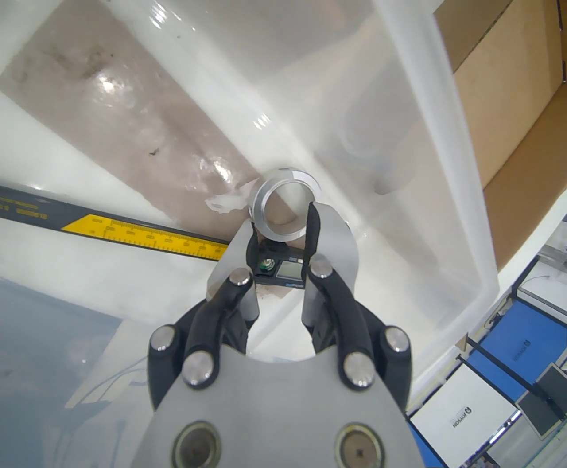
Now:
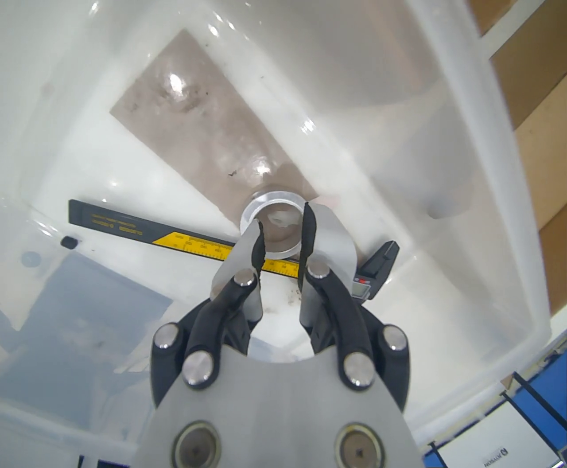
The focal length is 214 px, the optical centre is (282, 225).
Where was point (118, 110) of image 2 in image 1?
[4, 82]
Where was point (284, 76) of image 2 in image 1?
[205, 36]
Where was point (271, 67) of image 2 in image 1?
[189, 25]
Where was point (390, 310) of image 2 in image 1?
hidden
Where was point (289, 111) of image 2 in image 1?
[215, 78]
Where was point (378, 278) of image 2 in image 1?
hidden
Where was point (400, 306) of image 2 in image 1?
[356, 285]
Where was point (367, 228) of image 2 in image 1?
hidden
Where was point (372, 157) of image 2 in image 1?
[312, 131]
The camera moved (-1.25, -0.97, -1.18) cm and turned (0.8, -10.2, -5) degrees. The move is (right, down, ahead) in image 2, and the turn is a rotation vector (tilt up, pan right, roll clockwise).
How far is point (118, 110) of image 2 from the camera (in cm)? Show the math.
Match in image 1: (4, 82)
Lens distortion: too large to triangulate
Estimated depth ≈ 10.9 cm
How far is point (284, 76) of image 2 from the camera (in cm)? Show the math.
Match in image 1: (205, 36)
Lens distortion: too large to triangulate
Estimated depth ≈ 11.4 cm
